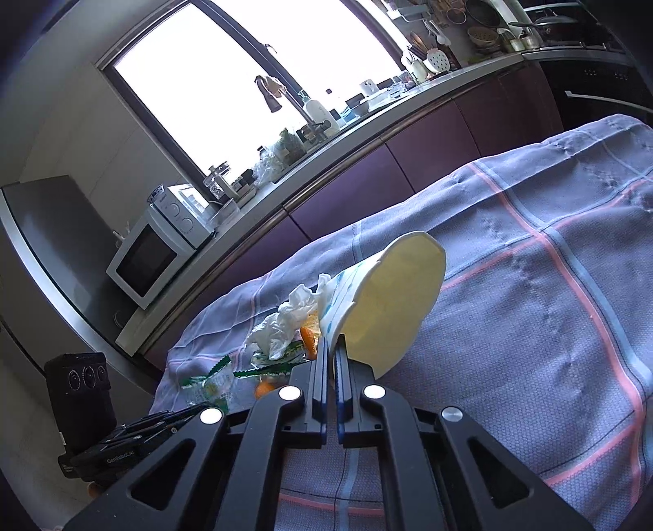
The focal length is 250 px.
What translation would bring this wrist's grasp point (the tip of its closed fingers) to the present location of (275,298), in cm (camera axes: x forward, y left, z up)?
(19.7, 7.0, 1.6)

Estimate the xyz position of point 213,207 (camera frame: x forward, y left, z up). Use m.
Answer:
(1.033, 0.528, 0.349)

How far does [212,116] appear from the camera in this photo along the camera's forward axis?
100.6 cm

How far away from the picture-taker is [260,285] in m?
0.377

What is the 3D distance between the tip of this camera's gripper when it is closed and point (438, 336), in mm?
75

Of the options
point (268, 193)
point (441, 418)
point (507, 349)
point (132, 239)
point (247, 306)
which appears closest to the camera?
point (441, 418)

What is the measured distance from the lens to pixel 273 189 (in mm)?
616

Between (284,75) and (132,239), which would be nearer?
(132,239)

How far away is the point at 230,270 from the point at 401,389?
0.615 m

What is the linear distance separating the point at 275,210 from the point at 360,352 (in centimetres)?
57.6

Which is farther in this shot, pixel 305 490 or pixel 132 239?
pixel 132 239

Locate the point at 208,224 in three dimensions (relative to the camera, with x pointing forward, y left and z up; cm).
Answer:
(83.4, 44.1, 21.8)

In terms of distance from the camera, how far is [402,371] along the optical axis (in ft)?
0.492

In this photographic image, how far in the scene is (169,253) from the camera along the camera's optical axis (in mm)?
772

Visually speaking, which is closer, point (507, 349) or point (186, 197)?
point (507, 349)

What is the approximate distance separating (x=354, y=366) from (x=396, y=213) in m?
0.225

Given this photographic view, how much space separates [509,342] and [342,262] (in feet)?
0.641

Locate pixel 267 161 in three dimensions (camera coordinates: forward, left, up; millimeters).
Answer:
(1037, 278, 558)

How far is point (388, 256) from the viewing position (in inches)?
5.26

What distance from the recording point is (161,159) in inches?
36.37

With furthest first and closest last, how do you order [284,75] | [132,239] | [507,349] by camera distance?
1. [284,75]
2. [132,239]
3. [507,349]

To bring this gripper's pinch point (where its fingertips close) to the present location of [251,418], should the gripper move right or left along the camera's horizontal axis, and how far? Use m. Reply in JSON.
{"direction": "left", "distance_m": 0.024}

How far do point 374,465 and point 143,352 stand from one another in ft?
2.985

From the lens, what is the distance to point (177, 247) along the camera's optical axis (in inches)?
29.82

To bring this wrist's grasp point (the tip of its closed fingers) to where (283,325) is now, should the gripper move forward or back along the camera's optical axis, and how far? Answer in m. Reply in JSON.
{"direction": "forward", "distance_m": 0.056}

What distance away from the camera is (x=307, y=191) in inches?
24.76

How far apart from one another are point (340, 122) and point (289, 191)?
680 millimetres
